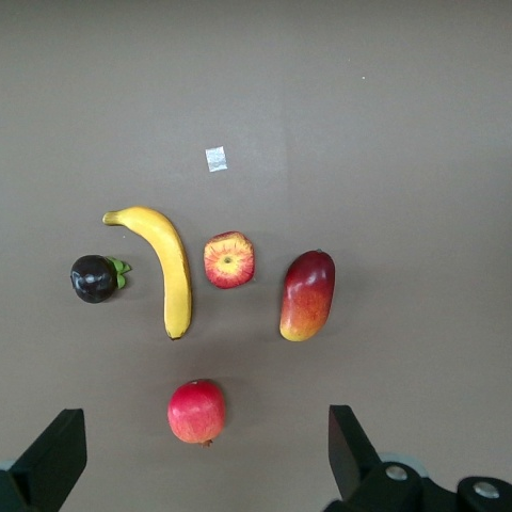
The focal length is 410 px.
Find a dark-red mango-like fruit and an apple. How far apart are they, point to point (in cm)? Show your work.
Dark-red mango-like fruit: pixel (309, 280), depth ≈ 50.9 cm
Apple: pixel (228, 251), depth ≈ 50.0 cm
Gap across the image ≈ 10.6 cm
Depth gap = 50.9 − 50.0 = 0.9 cm
Straight-line distance = √(gap across the image² + depth gap²) = √(10.6² + 0.9²) = 10.6 cm
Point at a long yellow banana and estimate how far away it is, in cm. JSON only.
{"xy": [143, 221], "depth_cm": 52.6}
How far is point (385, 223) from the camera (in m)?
0.553
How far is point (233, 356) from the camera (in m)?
0.579
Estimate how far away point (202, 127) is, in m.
0.539
